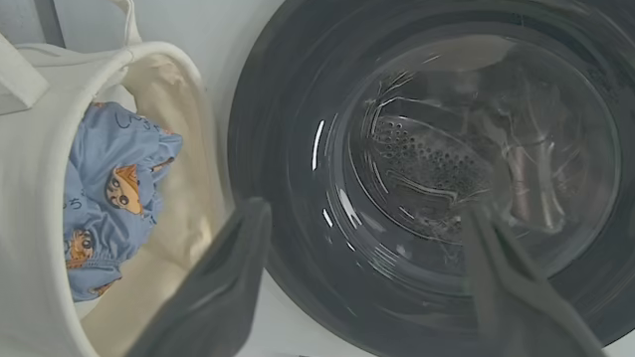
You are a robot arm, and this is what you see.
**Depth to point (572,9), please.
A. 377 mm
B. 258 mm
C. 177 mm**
A.

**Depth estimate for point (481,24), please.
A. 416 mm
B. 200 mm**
A.

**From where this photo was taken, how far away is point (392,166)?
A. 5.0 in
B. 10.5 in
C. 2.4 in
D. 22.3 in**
D.

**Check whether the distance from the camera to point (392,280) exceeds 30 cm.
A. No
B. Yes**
B.

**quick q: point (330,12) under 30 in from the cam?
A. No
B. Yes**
B.

